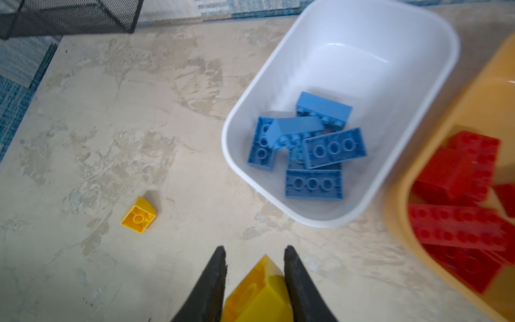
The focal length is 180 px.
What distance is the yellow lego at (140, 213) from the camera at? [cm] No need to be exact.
26 centimetres.
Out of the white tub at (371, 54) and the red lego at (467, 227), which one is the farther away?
The white tub.
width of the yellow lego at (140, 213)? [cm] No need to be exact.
3 centimetres.
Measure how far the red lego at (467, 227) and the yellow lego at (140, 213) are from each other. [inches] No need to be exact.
14 inches.
